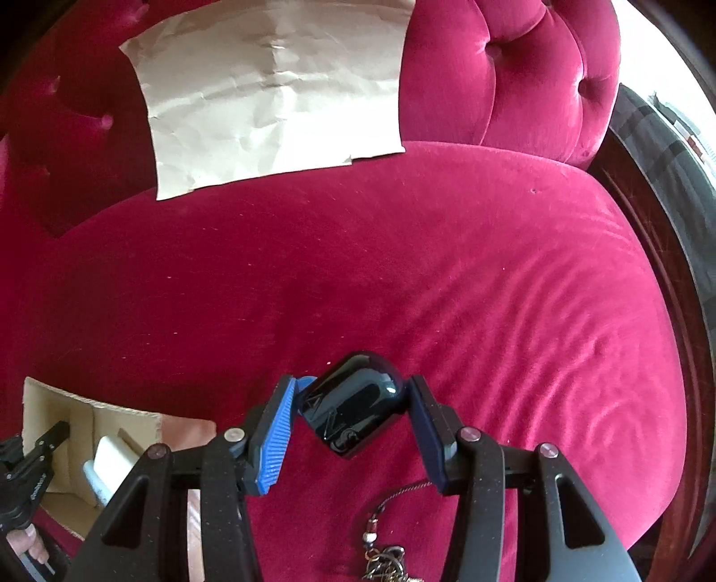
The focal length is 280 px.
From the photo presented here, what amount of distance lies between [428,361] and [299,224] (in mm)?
160

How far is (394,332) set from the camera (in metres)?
0.20

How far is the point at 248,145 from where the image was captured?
261 millimetres

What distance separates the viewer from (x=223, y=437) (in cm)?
7.0

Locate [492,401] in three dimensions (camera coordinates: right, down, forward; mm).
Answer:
(100, 66, 174)

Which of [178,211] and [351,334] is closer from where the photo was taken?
[351,334]

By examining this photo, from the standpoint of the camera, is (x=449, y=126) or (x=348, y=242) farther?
(x=449, y=126)

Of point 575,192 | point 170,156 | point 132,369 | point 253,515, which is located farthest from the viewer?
point 575,192

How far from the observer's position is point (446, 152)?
0.928ft

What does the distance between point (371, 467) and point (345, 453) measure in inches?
2.98

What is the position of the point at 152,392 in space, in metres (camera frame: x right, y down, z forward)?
(-0.168, 0.068, 0.176)

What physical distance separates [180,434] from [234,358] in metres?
0.08

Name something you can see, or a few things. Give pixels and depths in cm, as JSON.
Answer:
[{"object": "sofa seat", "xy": [402, 277], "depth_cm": 21.2}]

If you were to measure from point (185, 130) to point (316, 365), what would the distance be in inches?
12.31

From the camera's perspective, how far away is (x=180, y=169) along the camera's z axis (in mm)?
257

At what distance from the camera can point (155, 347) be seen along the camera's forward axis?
191 millimetres

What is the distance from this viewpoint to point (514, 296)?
204 millimetres

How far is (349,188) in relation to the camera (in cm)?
25.3
